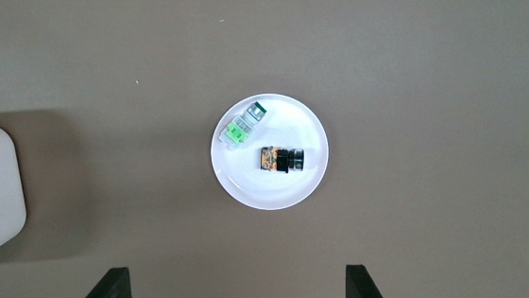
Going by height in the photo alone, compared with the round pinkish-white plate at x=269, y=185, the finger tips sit lower.
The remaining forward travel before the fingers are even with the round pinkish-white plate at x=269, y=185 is 430 mm.
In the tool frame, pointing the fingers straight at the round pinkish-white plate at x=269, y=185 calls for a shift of 27 mm to the right and 66 mm down.
